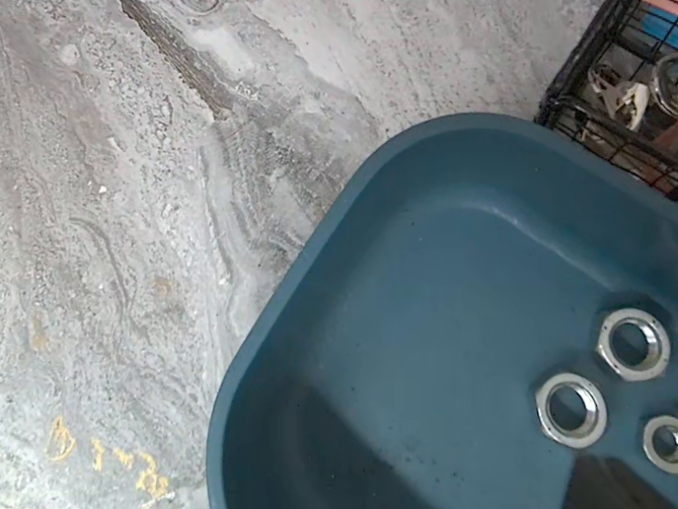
viewer distance to the spot at pixel (361, 62) (mm): 306
direct distance the spot at pixel (361, 62)–the spot at pixel (605, 344) (mm): 144
depth reading for the spot at pixel (650, 321) (mm): 272
deeper object, the spot at pixel (605, 344) vs the spot at pixel (8, 224): spot at pixel (8, 224)
range to the spot at pixel (179, 247) (mm): 305
the spot at pixel (86, 249) z-depth (mm): 310
the spot at pixel (568, 15) depth from viewpoint (mm): 298
